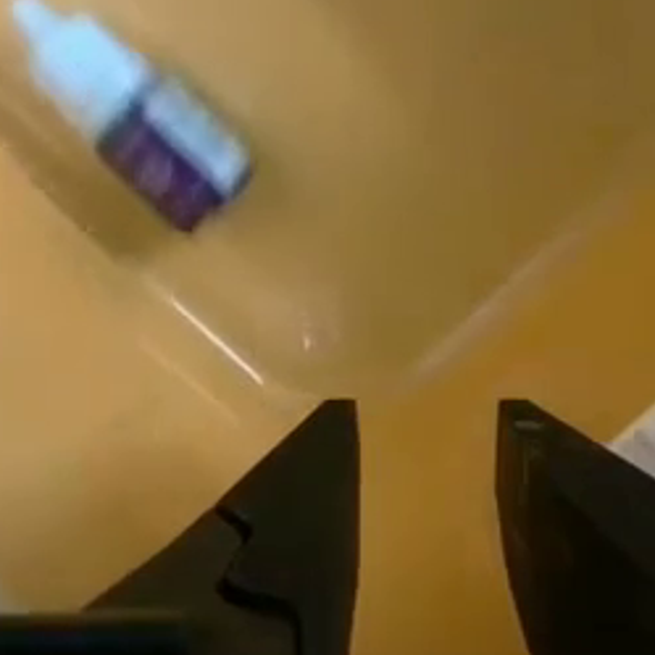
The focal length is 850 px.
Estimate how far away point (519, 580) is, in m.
0.092
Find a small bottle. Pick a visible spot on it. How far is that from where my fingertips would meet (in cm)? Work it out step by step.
Where the fingertips would meet: pixel (435, 431), depth ≈ 10.9 cm
Small bottle: pixel (167, 148), depth ≈ 15.1 cm
Ahead = object depth - fingertip depth = 15.1 - 10.9 = 4.2 cm
Right of the fingertips ≈ -4.4 cm
Down from the fingertips ≈ -4.3 cm
Distance = sqrt(ahead^2 + right^2 + down^2) = sqrt(4.2^2 + (-4.4)^2 + (-4.3)^2) = 7.4 cm
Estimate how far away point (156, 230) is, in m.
0.166
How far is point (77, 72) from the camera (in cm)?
15.5
